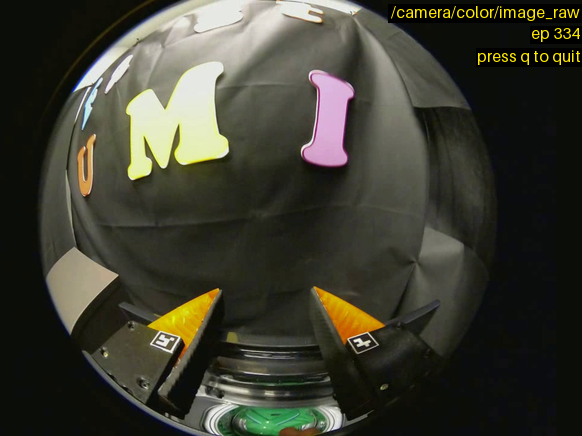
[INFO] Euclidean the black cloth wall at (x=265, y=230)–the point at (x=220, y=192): 15.2 cm
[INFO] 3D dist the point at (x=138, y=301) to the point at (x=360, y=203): 89.6 cm
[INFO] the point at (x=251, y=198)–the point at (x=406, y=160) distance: 42.0 cm
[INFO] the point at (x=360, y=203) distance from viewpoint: 47.0 cm
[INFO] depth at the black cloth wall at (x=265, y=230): 47.9 cm
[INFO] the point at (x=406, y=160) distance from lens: 42.9 cm
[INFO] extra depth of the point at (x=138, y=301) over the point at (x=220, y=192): 9.0 cm
